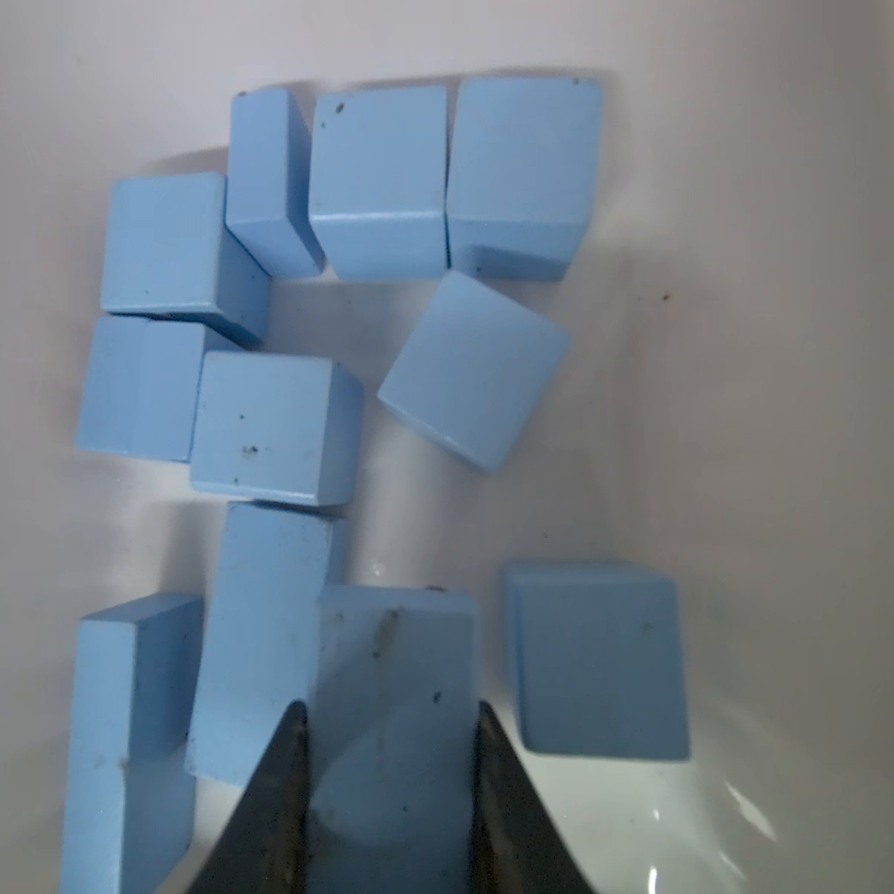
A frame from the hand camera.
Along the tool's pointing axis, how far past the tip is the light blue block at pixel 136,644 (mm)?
Approximately 17 millimeters.
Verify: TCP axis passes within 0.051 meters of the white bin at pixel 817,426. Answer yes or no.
no
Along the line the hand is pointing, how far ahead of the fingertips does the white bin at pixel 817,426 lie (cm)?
It's 4.7 centimeters.
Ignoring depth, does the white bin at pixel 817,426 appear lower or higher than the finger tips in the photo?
The white bin at pixel 817,426 is higher in the photo.
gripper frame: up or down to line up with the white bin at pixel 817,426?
Go up.
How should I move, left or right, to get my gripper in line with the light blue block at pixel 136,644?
My answer: left.
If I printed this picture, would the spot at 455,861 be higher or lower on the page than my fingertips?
The spot at 455,861 is lower in the picture.
